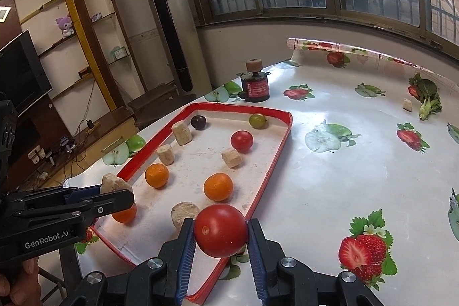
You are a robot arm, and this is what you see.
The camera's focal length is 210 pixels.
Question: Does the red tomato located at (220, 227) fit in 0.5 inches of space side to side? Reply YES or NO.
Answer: NO

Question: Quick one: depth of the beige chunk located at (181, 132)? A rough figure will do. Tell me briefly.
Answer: Its depth is about 13 inches.

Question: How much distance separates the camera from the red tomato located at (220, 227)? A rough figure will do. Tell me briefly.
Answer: Estimated at 4 inches.

